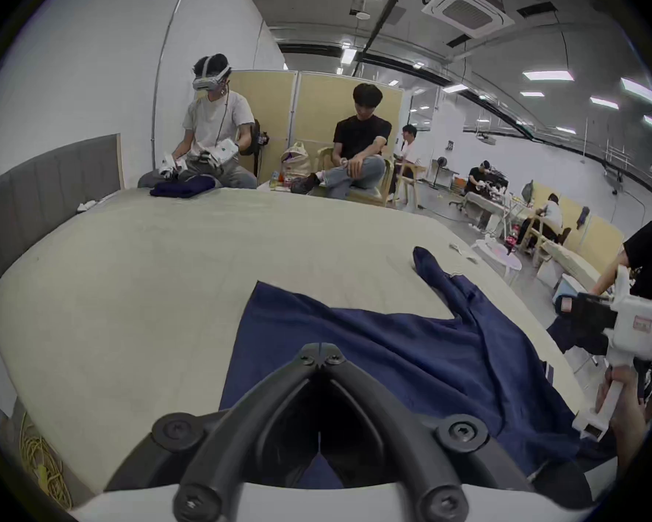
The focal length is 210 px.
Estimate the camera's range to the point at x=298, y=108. approx. 155.5 cm
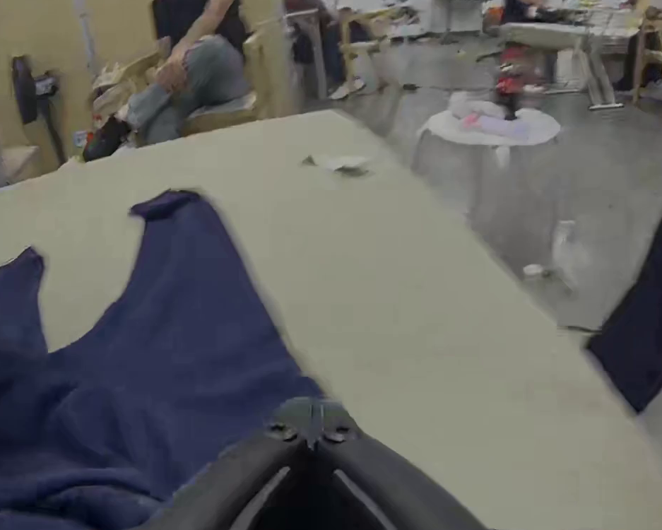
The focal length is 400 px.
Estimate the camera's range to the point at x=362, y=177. approx. 63.4 cm
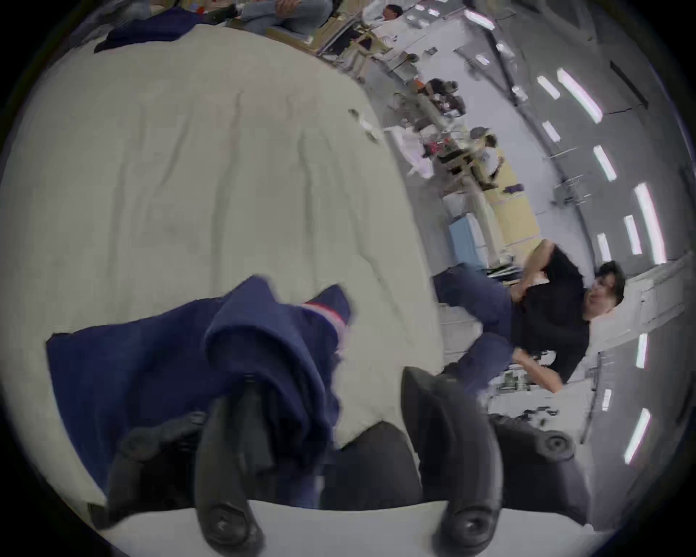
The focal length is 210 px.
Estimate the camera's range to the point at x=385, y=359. approx. 33.7 cm
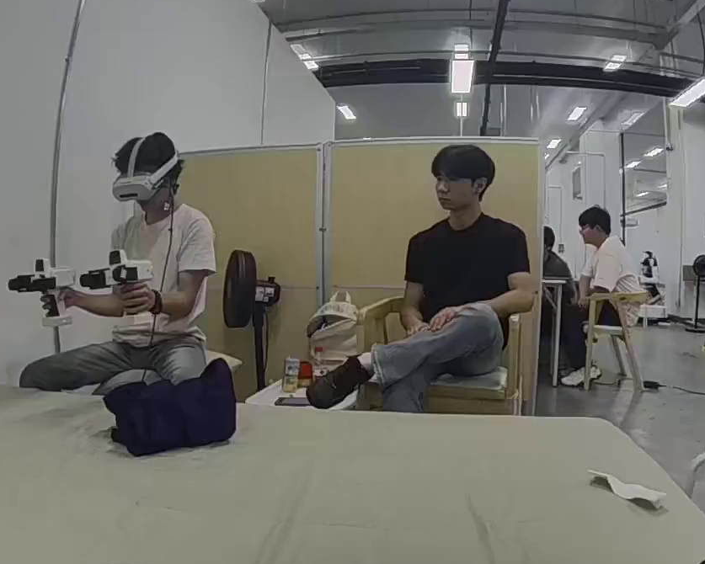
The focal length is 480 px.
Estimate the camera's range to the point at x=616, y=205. approx. 691.4 cm
